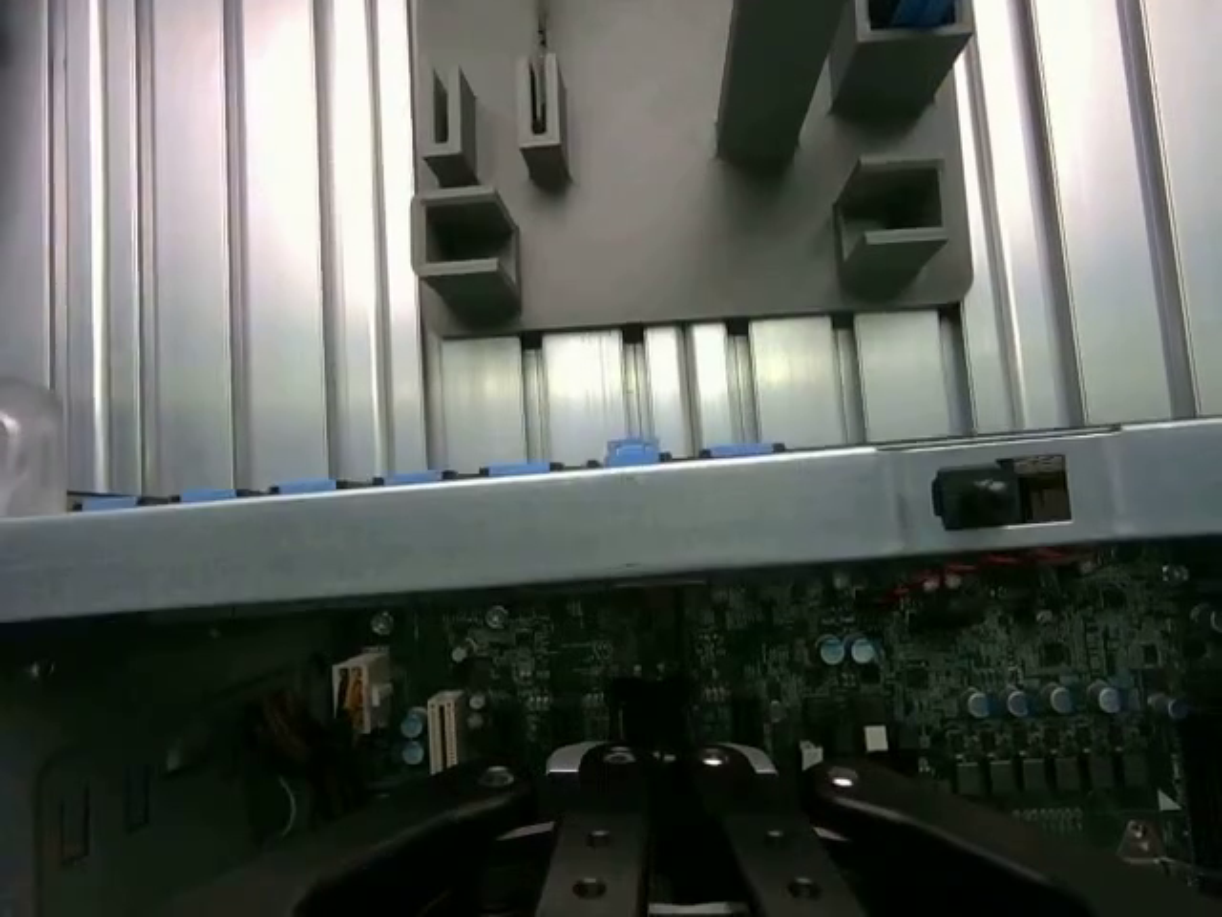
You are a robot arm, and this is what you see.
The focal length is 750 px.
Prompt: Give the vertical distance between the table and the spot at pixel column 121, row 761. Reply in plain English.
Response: The spot at pixel column 121, row 761 is 0.127 m above the table.

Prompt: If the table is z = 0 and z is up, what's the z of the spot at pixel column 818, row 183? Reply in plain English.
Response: Measured up from the table, the spot at pixel column 818, row 183 is at 0.000 m.

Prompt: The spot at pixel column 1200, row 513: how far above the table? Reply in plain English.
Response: Measured up from the table, the spot at pixel column 1200, row 513 is at 0.169 m.

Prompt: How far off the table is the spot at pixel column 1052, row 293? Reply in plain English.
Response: Measured up from the table, the spot at pixel column 1052, row 293 is at 0.000 m.

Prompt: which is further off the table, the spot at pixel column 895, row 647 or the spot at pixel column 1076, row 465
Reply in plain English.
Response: Of the spot at pixel column 895, row 647 and the spot at pixel column 1076, row 465, the spot at pixel column 1076, row 465 is higher.

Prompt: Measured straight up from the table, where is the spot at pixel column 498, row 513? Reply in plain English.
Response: Measured up from the table, the spot at pixel column 498, row 513 is at 0.170 m.

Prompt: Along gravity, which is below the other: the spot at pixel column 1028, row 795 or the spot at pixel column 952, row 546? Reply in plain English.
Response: Of the spot at pixel column 1028, row 795 and the spot at pixel column 952, row 546, the spot at pixel column 1028, row 795 is lower.

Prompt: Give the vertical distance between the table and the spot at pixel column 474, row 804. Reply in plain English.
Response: Measured up from the table, the spot at pixel column 474, row 804 is at 0.190 m.

